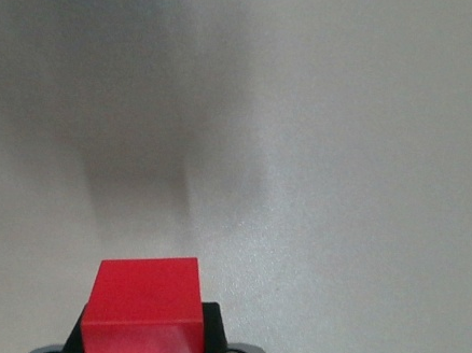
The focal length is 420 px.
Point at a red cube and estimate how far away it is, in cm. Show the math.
Pixel: (146, 332)
Edge pixels: (82, 337), (203, 335)
Span in the image = sqrt((203 - 82)^2 + (337 - 335)^2) = 121 px
Actual span: about 3.4 cm
Depth = focal length * actual span / span in the image = 420 * 3.4 / 121 = 11.8 cm
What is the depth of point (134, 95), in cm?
21.4
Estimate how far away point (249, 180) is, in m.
0.22
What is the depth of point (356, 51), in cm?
20.6
